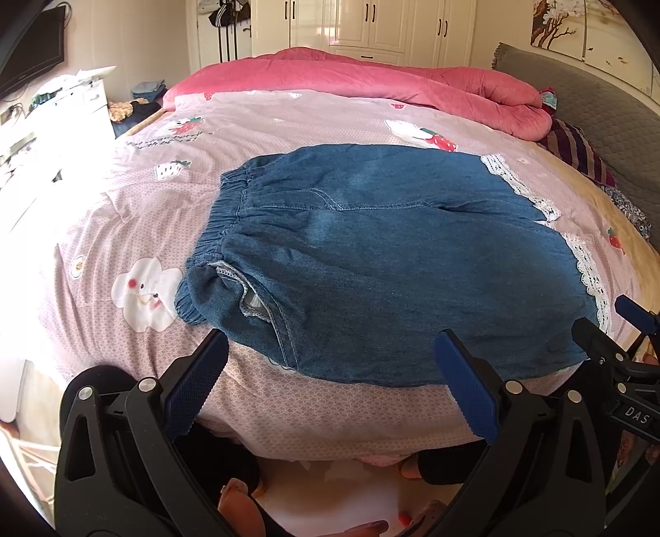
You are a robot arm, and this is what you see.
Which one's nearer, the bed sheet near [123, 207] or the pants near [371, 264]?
pants
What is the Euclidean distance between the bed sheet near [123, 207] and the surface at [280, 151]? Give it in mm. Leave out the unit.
263
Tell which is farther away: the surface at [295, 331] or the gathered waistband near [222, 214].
gathered waistband near [222, 214]
